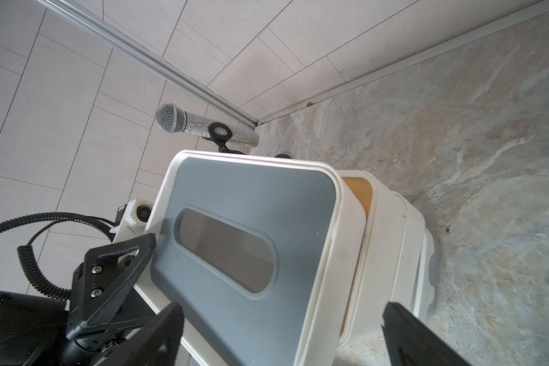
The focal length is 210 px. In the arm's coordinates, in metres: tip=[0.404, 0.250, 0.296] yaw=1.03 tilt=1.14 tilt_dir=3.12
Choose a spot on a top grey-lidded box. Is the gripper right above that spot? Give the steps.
Top grey-lidded box: pixel (257, 224)
Going straight down, the gripper lands at: (324, 309)
Gap right in the image ≈ -0.045 m
Gap up in the image ≈ 0.052 m
Image right, in the arm's axes = (cos(yaw), sin(yaw)) = (cos(1.03), sin(1.03)) = (0.515, 0.857)
Image up, in the arm's axes = (-sin(yaw), cos(yaw)) = (-0.857, 0.515)
Move = gap right × image right + gap up × image up = -0.045 × (0.515, 0.857) + 0.052 × (-0.857, 0.515) = (-0.068, -0.012) m
Target = tip + move = (0.404, 0.250) + (-0.068, -0.012) = (0.336, 0.238) m
Distance to move = √((-0.068)² + (-0.012)²) = 0.069 m
Lined up (within 0.02 m)? 0.069 ≥ 0.02, so no
